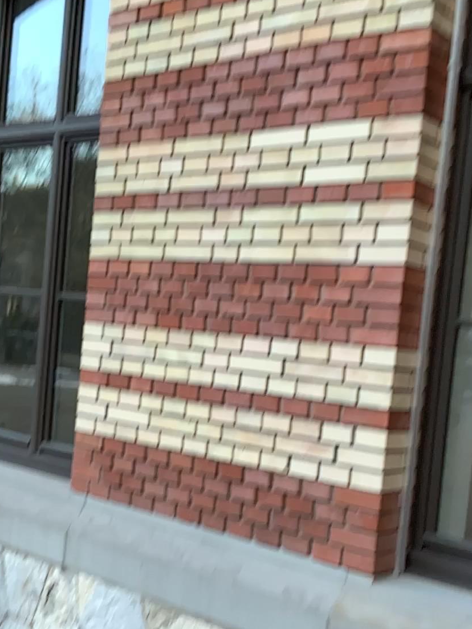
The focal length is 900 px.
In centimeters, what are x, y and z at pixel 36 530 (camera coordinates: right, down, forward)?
(-93, 100, 410)

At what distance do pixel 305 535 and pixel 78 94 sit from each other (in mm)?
2593

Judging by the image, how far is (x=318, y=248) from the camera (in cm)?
329

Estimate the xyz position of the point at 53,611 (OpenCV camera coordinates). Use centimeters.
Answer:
(-79, 129, 381)

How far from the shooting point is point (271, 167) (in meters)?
3.45

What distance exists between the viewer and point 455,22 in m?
3.12

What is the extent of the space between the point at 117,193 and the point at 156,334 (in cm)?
66

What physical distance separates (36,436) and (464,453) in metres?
2.29

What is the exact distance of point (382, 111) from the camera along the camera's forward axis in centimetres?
316

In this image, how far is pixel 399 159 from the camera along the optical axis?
3110mm

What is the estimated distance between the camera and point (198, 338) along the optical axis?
3.60 m

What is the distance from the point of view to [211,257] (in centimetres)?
359

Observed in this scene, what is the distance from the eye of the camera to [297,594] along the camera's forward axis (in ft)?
10.4

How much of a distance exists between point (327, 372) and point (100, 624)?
1.49 meters

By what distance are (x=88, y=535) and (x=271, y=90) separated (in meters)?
1.99

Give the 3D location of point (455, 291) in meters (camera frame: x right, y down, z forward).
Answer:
(0.82, -0.08, 3.46)

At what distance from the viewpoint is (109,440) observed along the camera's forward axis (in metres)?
3.88
